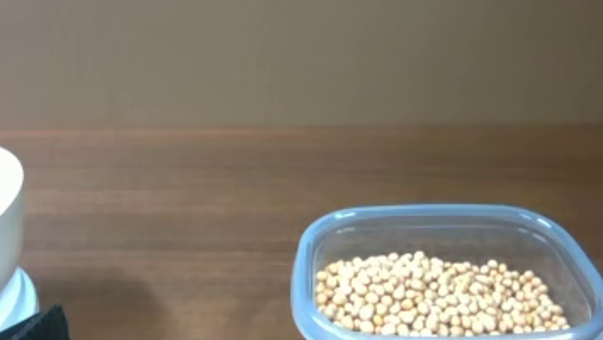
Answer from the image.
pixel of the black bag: Not in frame
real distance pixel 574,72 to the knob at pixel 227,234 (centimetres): Knob not visible
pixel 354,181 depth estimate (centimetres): 52.5
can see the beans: Yes
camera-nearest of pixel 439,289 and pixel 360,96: pixel 439,289
